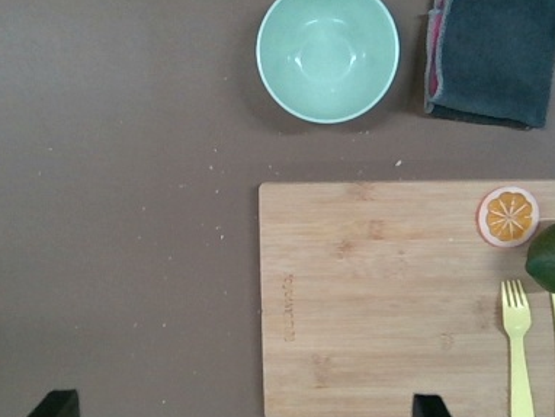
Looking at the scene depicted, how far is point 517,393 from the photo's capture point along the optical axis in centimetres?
54.4

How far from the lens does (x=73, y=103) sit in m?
0.54

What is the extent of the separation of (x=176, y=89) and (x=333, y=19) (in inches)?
6.30

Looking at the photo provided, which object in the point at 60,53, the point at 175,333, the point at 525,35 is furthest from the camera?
the point at 175,333

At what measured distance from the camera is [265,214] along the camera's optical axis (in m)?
0.53

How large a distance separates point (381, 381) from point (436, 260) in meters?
0.13

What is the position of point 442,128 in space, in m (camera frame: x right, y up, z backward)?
(0.156, 0.076, -0.527)

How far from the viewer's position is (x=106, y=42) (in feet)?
1.74

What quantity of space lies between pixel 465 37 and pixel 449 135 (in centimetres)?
9.1

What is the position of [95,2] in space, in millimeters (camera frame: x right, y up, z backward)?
(-171, 194, -526)

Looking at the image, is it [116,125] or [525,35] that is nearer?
[525,35]

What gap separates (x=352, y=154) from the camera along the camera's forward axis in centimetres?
53.5

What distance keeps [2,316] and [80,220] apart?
0.13 metres

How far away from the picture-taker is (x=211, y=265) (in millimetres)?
557

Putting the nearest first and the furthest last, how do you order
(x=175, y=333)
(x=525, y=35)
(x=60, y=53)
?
(x=525, y=35) < (x=60, y=53) < (x=175, y=333)

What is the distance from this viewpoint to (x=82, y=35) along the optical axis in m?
0.53

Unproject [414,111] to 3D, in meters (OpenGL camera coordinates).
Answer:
(0.129, 0.092, -0.526)

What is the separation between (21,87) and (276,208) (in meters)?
0.27

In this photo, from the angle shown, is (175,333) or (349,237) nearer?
(349,237)

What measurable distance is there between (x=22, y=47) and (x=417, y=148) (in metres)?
0.39

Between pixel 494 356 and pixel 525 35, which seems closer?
pixel 525 35

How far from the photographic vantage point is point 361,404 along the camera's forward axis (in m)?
0.56

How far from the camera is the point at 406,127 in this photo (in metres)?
0.53
